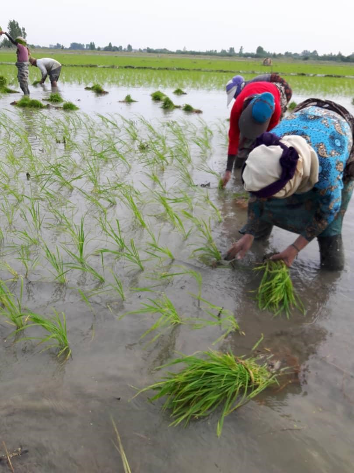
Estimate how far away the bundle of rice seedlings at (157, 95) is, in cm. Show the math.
Edge pixels: (150, 96), (165, 96)
Actual span: about 37.9 cm
Span in pixels = 165 - 150 = 15 px
Focal length: about 370 px
Distance = focal length * actual span / span in pixels = 370 * 37.9 / 15 = 934.9 cm
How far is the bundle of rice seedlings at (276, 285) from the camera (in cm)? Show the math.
Edge pixels: (278, 261), (278, 313)
Actual span: about 27.7 cm
Span in pixels = 313 - 261 = 52 px
Distance = focal length * actual span / span in pixels = 370 * 27.7 / 52 = 197.1 cm
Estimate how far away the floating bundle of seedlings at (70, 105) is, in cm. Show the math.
Edge pixels: (62, 107), (78, 107)
Actual span: about 32.4 cm
Span in pixels = 78 - 62 = 16 px
Distance = focal length * actual span / span in pixels = 370 * 32.4 / 16 = 749.2 cm
